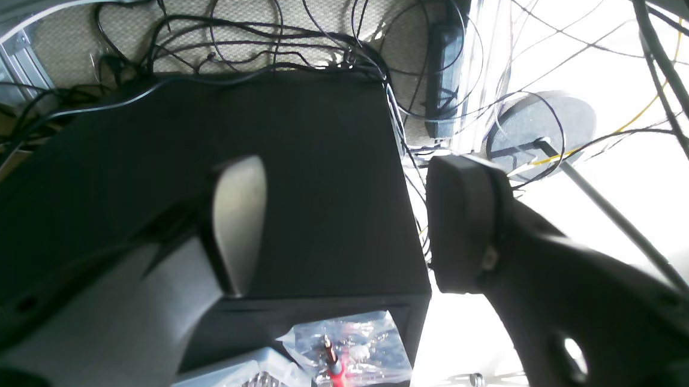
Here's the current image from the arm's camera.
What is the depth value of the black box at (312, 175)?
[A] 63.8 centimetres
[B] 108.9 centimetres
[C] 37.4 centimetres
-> C
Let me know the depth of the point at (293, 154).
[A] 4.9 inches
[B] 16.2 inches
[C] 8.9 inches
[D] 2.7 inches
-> B
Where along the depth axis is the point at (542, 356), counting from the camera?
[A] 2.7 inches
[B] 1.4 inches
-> A
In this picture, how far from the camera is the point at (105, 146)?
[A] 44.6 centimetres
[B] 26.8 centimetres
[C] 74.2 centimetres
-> A
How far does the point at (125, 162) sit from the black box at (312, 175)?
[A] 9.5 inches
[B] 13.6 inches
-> A
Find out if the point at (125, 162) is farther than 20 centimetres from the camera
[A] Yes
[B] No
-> A
